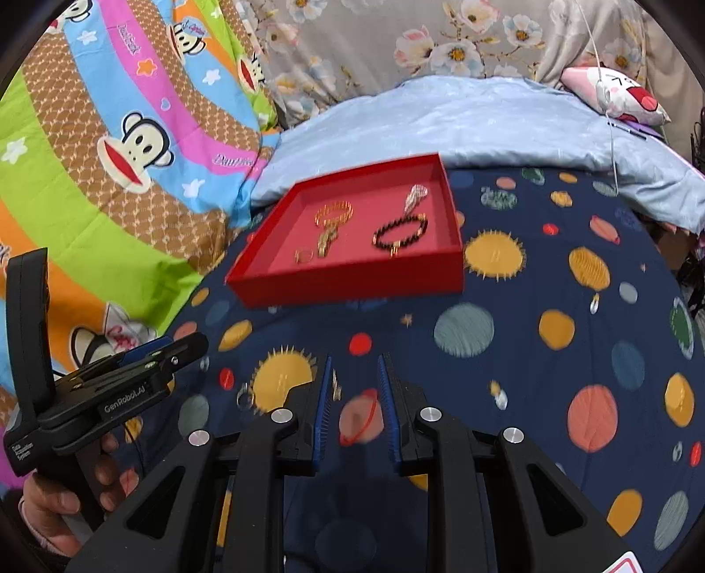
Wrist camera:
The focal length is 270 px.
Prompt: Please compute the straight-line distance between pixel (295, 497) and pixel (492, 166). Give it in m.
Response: 0.493 m

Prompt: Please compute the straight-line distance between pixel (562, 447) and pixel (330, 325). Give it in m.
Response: 0.219 m

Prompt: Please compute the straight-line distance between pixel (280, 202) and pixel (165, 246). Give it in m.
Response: 0.228 m

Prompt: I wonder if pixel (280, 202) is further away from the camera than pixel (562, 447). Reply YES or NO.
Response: YES

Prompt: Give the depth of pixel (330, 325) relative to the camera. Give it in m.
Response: 0.252 m

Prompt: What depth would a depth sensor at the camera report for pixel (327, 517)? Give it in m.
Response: 0.137 m

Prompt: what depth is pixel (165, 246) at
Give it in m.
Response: 0.390 m

